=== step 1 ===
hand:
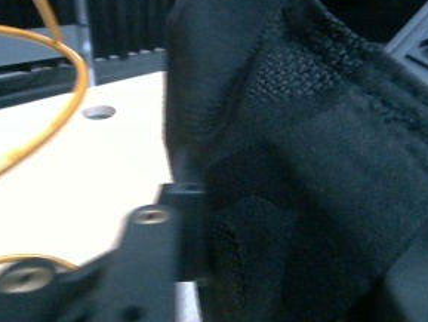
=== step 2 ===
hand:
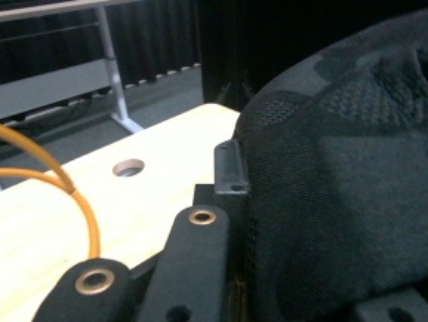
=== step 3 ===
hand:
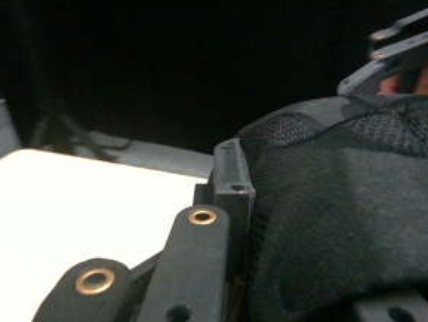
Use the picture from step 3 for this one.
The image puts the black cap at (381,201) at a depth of 6.4 centimeters.
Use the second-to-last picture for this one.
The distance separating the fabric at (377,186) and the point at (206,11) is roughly 148.5 centimeters.
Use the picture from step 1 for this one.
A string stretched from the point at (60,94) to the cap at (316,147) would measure 203.8 centimeters.
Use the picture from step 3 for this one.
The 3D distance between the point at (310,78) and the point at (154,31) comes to 57.1 centimeters.
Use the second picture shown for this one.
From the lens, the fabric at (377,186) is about 6.4 centimeters away.
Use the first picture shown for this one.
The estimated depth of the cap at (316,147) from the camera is 7.0 centimeters.
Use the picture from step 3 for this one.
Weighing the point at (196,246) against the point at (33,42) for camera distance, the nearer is the point at (196,246).
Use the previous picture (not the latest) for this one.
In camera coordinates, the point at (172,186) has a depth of 45.5 centimeters.
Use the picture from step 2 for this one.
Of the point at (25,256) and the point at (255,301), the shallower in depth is the point at (255,301).
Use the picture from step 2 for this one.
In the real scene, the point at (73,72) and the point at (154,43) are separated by 86.2 centimeters, point to point.
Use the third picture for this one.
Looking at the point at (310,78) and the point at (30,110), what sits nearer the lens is the point at (310,78).
